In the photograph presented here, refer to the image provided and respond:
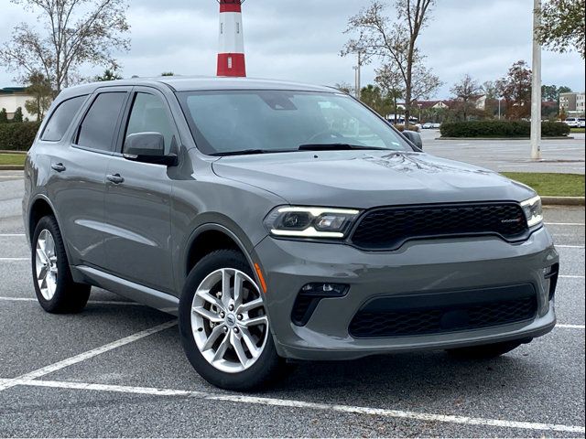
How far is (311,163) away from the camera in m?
5.09

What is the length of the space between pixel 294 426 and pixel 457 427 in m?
0.76

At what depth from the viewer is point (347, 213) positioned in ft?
14.4

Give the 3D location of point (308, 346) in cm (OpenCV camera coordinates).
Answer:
(7, 62, 437)

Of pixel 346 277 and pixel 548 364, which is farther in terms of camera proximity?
pixel 548 364

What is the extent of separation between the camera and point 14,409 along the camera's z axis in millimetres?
4621

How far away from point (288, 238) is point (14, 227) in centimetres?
1016

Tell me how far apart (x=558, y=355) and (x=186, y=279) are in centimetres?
235

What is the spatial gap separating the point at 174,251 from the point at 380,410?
160 cm

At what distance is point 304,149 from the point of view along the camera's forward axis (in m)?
5.61

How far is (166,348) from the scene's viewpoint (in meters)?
5.92

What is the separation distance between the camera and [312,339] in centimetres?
438

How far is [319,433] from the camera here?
13.6 ft

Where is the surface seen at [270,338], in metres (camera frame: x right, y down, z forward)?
(-0.11, 0.61, 4.57)

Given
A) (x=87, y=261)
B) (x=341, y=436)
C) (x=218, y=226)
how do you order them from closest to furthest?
(x=341, y=436)
(x=218, y=226)
(x=87, y=261)

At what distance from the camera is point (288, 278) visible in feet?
14.3

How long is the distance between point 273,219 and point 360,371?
49.0 inches

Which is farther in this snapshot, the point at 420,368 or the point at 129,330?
the point at 129,330

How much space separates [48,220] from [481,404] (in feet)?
12.9

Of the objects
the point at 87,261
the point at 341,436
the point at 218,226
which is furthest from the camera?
the point at 87,261

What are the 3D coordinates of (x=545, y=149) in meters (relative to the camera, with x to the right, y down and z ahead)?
(10.89, -3.02, 38.81)

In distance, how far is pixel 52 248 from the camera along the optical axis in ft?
23.1

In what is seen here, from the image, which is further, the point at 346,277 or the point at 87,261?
the point at 87,261
